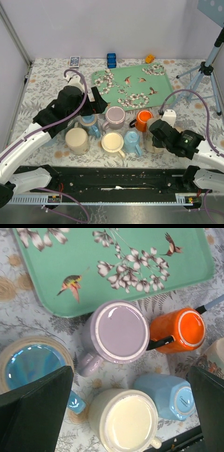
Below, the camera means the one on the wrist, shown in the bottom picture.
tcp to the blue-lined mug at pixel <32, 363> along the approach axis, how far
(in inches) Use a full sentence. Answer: The fingertips would draw level with the blue-lined mug at pixel <32, 363> after a forward move of 1.7 inches.
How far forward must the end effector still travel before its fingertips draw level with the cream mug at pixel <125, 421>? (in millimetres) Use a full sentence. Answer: The remaining forward travel before the fingers are even with the cream mug at pixel <125, 421> is 20 millimetres.
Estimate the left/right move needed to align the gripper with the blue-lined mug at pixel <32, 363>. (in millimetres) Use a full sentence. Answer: The TCP must translate sideways to align with the blue-lined mug at pixel <32, 363>, by 113 millimetres left.
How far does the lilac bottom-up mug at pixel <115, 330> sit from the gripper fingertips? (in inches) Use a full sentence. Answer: Measured from the fingertips, the lilac bottom-up mug at pixel <115, 330> is 6.6 inches away.
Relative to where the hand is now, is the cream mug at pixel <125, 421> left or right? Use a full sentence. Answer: To bring the tool in line with the cream mug at pixel <125, 421>, nudge it left.
